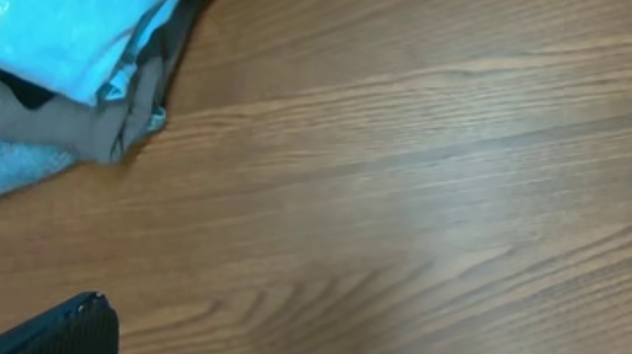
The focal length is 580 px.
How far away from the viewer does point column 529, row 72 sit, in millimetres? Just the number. 484
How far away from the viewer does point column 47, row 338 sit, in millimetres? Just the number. 85
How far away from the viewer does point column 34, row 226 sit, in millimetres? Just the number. 535
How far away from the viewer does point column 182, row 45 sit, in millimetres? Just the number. 534
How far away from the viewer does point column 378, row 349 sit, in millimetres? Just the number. 480
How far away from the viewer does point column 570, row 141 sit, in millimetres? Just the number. 473
